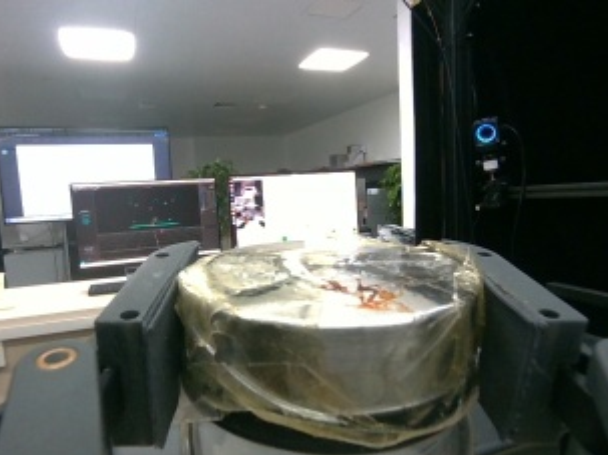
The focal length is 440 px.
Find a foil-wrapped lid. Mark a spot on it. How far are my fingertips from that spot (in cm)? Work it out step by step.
Where the fingertips would meet: pixel (321, 270), depth ≈ 11.4 cm
Foil-wrapped lid: pixel (334, 325), depth ≈ 6.7 cm
Forward = object depth − fingertip depth = 6.7 − 11.4 = -4.7 cm
Right of the fingertips ≈ -0.2 cm
Down from the fingertips ≈ 0.5 cm
Total distance = √(forward² + right² + down²) = √((-4.7)² + (-0.2)² + 0.5²) = 4.7 cm
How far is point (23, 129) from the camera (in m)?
3.74
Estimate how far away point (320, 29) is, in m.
3.58
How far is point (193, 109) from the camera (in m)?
5.38
